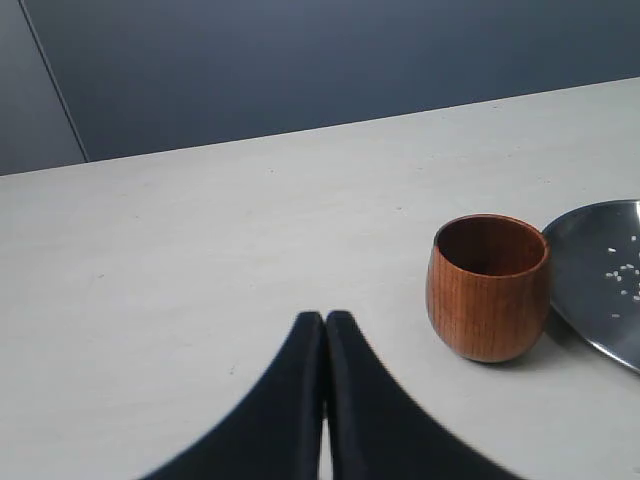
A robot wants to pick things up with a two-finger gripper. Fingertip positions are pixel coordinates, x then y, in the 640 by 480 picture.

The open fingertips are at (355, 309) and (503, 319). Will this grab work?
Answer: No

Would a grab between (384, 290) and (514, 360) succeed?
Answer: No

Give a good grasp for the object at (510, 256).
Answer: [[417, 272], [565, 293]]

